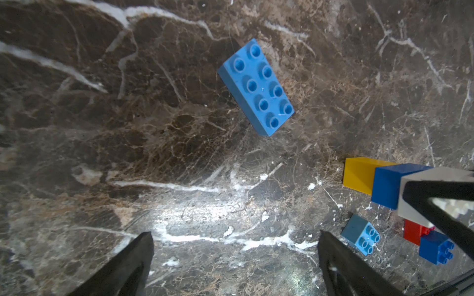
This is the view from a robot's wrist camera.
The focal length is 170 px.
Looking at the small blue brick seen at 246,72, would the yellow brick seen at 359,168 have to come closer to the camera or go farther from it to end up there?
Closer
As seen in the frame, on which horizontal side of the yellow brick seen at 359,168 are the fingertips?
Left
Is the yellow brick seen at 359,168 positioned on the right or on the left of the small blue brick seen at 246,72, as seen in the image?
Right
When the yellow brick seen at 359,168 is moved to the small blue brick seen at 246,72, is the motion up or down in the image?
Up
